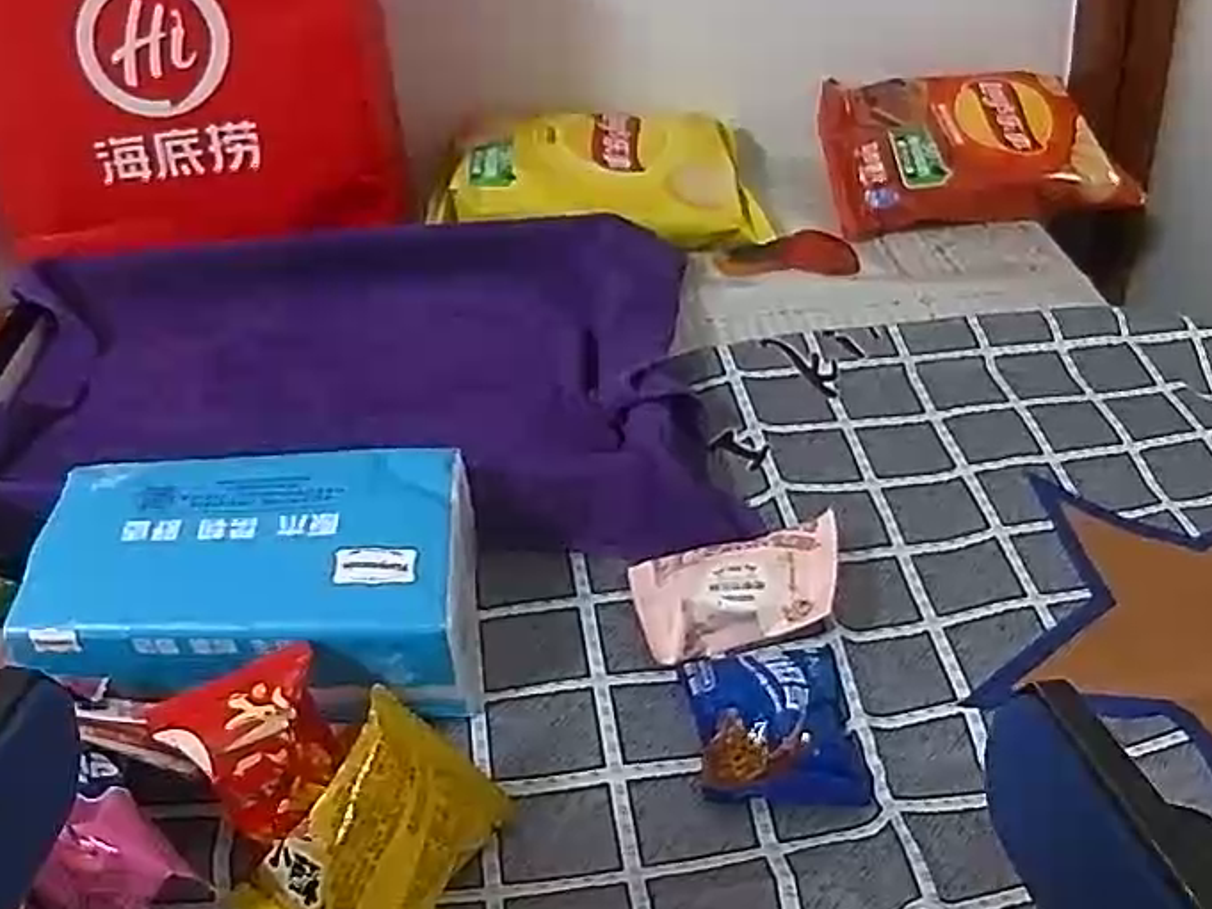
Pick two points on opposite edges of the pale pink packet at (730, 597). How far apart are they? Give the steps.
True size ≈ 7.2 cm
Edge pixels: (639, 622), (837, 568)
Apparent size = √((837 - 639)² + (622 - 568)²) = 205 px
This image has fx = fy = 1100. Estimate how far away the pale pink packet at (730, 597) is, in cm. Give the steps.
Distance from the camera = focal length · true size / apparent size = 1100 · 7.2 / 205 = 38.6 cm
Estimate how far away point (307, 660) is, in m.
0.321
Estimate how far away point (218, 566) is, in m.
0.349
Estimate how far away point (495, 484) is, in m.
0.414
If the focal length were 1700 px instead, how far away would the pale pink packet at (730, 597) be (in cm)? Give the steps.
Distance from the camera = focal length · true size / apparent size = 1700 · 7.2 / 205 = 59.7 cm
